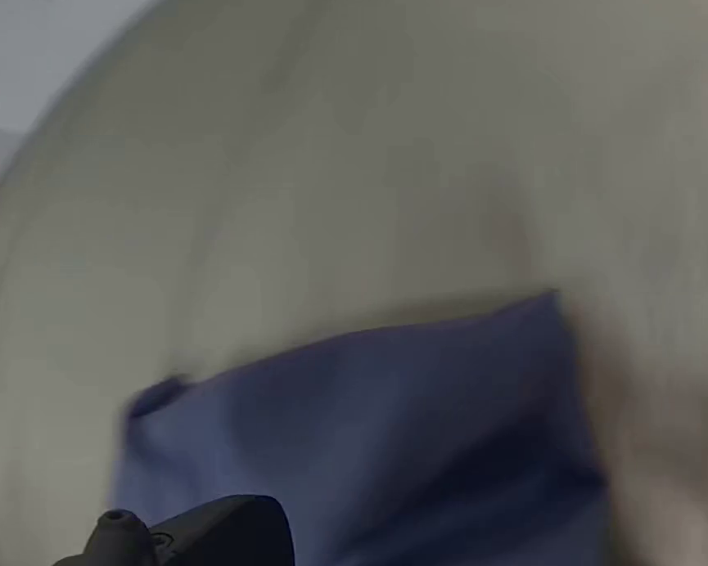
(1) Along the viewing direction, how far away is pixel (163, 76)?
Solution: Pixel (163, 76) sits about 38.5 cm away.
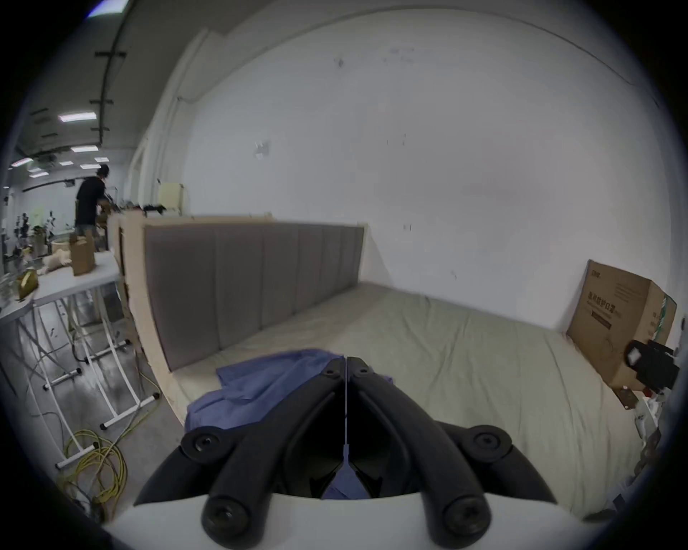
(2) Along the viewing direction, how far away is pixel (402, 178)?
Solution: Pixel (402, 178) sits about 111.8 cm away.
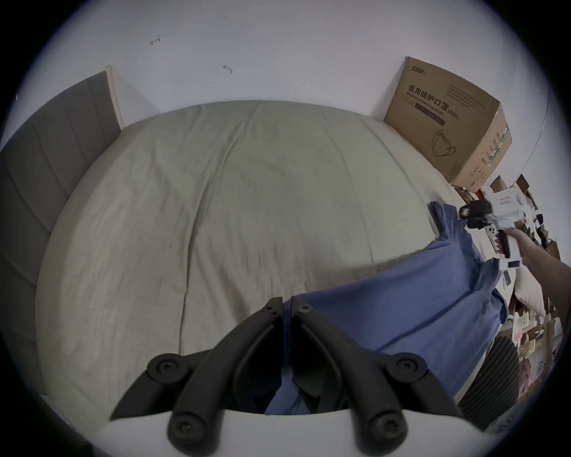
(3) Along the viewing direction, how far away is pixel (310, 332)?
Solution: Pixel (310, 332) sits about 6.9 cm away.
